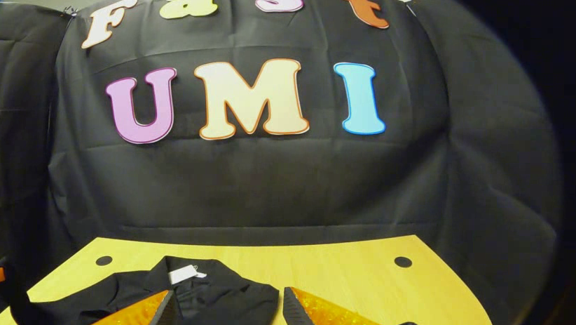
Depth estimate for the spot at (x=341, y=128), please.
79.1 centimetres.

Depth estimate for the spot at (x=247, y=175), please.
77.8 centimetres.

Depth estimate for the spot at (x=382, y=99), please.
79.9 centimetres.

